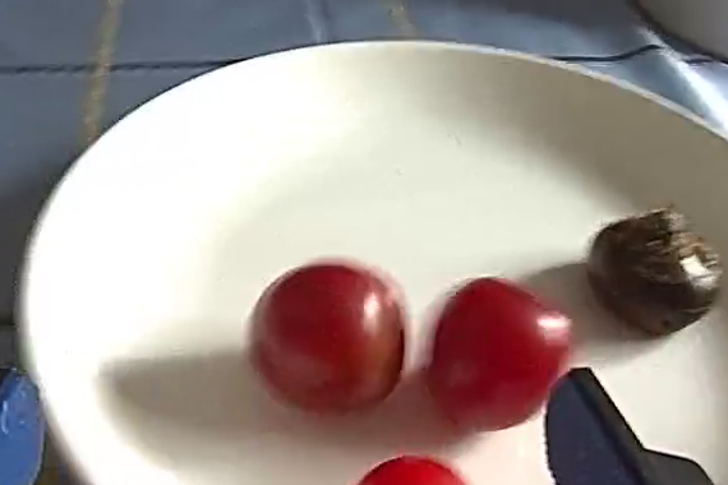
**Question:** Please state how far the dark red plum at (328,336) has to travel left/right, up/down and forward/back, in directions relative to the camera, to get to the dark brown fruit at (654,271).
A) 100 mm to the right, 8 mm up, 38 mm forward B) 100 mm to the left, 8 mm up, 38 mm forward
**Answer:** A

**Question:** Is the width of the dark red plum larger than 20 mm?
A) Yes B) No
**Answer:** A

